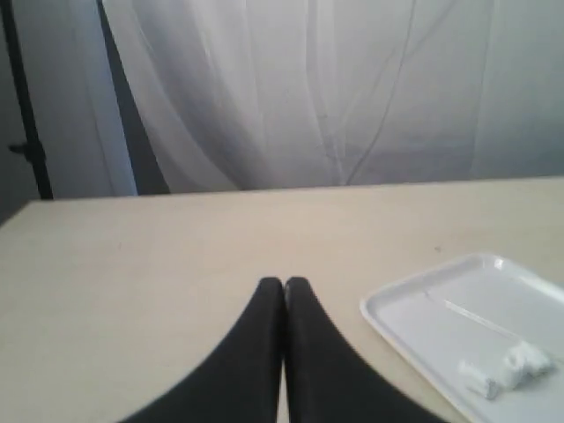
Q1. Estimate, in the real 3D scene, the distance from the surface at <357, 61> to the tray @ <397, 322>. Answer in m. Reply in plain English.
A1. Roughly 0.478 metres in a straight line.

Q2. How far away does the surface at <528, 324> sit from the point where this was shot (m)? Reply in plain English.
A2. It's 0.401 metres away.

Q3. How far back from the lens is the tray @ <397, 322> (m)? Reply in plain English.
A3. It's 0.417 metres away.

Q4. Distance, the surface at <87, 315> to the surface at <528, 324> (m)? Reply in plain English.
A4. The distance is about 0.428 metres.

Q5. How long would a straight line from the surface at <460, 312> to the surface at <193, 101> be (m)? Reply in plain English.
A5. It comes to 0.599 metres.

